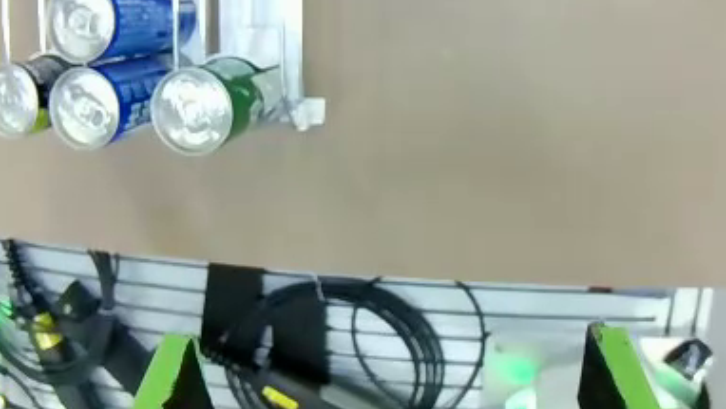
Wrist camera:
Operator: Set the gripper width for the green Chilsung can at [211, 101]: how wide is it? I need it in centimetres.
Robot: 4.7 centimetres
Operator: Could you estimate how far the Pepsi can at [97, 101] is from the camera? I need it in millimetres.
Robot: Its depth is about 394 millimetres.
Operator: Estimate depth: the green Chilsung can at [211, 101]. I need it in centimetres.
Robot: 38.7 centimetres.
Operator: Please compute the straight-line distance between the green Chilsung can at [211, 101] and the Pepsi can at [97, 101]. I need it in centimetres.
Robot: About 7.7 centimetres apart.
